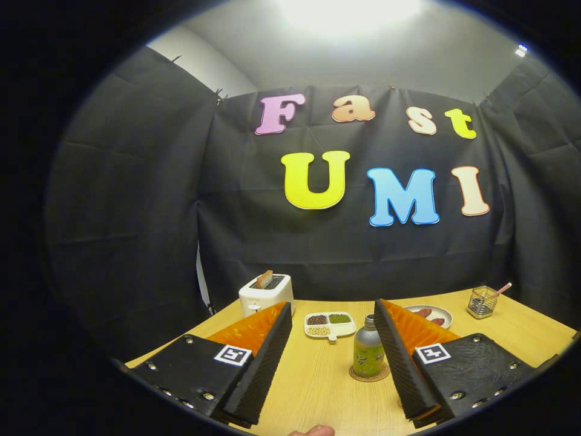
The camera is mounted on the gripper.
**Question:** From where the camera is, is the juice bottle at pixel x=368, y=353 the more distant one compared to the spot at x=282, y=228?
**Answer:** nope

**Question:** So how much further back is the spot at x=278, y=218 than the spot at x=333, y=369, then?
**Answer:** 545 millimetres

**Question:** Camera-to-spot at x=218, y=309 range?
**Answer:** 902 millimetres

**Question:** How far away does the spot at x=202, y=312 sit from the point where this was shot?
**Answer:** 839 millimetres

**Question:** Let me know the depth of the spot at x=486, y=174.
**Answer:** 622 millimetres

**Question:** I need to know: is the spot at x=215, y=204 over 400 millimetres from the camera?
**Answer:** yep

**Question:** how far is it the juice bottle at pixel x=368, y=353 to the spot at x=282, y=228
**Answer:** 655 millimetres

